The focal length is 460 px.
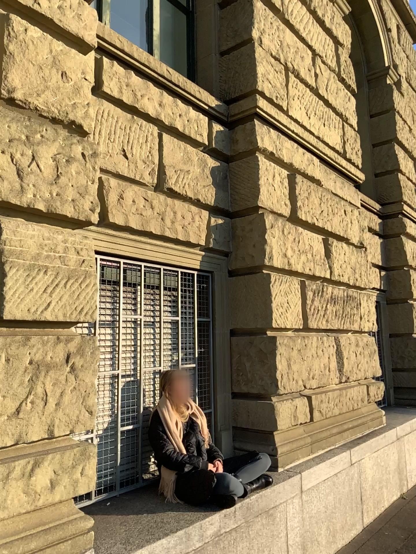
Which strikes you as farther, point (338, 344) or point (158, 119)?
point (338, 344)

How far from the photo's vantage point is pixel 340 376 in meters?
4.40

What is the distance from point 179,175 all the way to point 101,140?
30.8 inches

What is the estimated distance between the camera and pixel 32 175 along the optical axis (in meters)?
2.09

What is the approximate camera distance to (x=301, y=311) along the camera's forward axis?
156 inches

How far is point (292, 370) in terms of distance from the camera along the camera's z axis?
373 centimetres

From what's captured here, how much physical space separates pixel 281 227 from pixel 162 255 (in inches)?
44.3

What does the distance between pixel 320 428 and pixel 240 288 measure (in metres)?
1.41

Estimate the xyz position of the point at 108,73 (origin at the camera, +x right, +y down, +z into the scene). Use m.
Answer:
(-0.63, -1.26, 2.94)

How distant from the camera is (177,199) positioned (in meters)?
3.46

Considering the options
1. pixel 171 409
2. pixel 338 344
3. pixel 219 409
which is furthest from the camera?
pixel 338 344

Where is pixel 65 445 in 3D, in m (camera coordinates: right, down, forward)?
(-0.62, 0.77, 2.02)

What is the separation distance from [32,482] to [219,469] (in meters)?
1.18

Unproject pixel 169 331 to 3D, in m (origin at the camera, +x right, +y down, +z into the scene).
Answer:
(-0.29, 0.46, 3.54)

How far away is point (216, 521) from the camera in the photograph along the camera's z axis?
2.58 m

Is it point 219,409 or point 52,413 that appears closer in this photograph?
point 52,413

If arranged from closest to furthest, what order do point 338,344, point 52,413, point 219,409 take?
point 52,413, point 219,409, point 338,344

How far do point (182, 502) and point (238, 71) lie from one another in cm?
343

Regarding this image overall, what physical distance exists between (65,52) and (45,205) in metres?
0.86

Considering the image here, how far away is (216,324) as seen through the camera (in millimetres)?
3809

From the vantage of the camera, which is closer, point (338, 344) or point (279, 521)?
point (279, 521)

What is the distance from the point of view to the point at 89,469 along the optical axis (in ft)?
6.85

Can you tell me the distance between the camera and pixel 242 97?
4.02 metres
